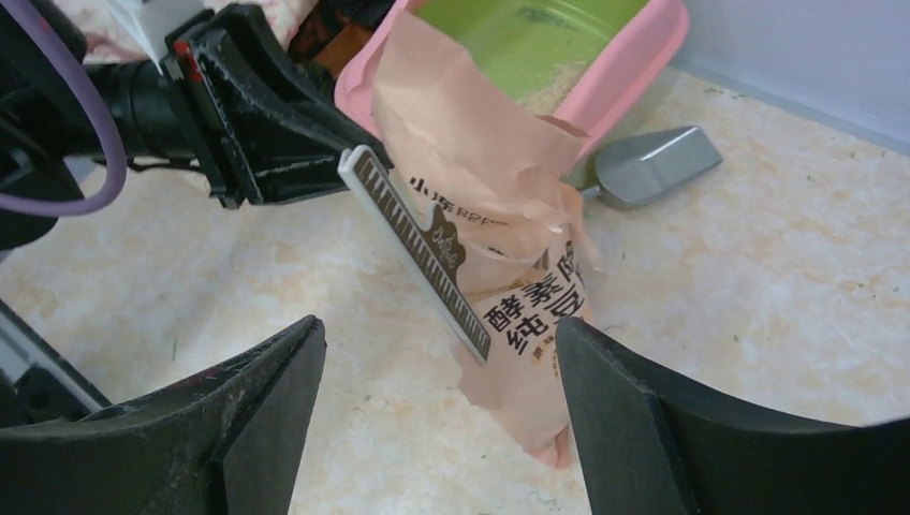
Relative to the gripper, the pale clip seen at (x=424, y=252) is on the left.
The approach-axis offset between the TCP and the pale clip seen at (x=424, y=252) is 7 centimeters.
